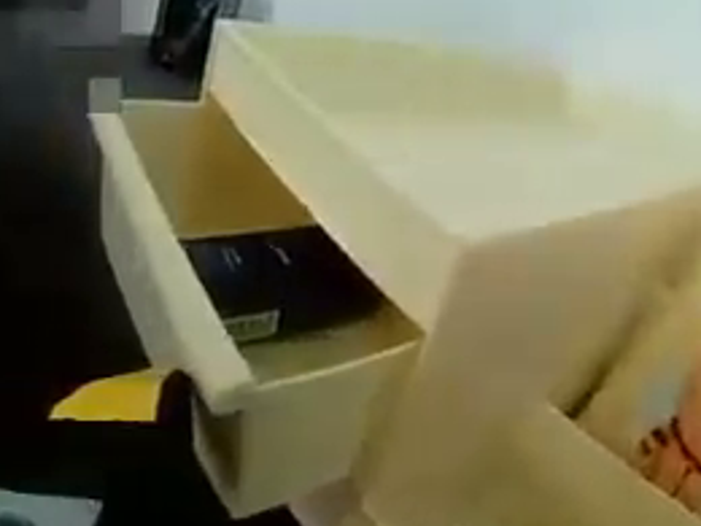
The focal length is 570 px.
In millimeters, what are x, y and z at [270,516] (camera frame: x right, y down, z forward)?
(-34, 97, 202)

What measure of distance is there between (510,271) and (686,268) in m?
0.11

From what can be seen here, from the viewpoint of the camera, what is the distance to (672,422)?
18.6cm

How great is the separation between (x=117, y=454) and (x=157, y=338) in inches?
2.03

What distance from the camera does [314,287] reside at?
7.65 inches

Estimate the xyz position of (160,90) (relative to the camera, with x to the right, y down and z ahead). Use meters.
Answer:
(-0.179, -0.146, 0.489)

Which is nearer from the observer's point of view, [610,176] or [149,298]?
[149,298]

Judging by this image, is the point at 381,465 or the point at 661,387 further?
the point at 661,387

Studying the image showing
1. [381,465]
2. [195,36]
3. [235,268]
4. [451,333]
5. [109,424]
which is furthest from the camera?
[195,36]

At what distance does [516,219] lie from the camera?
11.8 centimetres

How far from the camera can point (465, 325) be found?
123 mm

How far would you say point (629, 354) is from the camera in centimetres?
20.8

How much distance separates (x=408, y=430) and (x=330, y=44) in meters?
0.14

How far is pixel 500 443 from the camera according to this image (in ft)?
0.61

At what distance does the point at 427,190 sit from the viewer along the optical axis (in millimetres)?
121

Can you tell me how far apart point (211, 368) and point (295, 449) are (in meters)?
0.03

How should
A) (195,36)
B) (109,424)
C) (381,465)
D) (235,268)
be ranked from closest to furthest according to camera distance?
(109,424)
(381,465)
(235,268)
(195,36)

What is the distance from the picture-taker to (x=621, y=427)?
0.666 ft

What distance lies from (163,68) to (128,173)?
17.36 inches

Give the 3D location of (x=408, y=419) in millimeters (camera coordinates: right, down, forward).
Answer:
(13, 39, 137)

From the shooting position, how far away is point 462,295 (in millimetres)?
115

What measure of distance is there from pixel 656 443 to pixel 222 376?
0.17m

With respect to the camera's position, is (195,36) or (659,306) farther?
(195,36)
